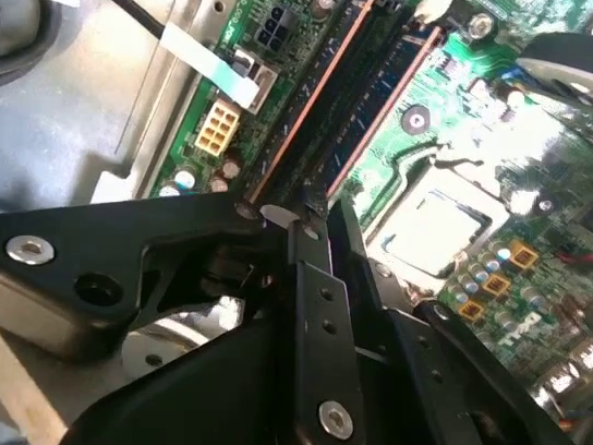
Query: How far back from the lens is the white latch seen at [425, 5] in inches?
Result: 5.5 inches
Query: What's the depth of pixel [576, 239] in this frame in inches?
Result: 7.9 inches
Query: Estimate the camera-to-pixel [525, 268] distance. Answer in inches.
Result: 8.2 inches
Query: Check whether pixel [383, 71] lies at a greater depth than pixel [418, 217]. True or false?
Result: false
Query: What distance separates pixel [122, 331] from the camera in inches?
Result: 2.7 inches
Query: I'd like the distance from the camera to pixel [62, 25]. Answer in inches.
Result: 6.7 inches
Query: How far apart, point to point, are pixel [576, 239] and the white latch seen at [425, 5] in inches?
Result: 5.3 inches
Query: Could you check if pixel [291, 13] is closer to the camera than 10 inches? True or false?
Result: true
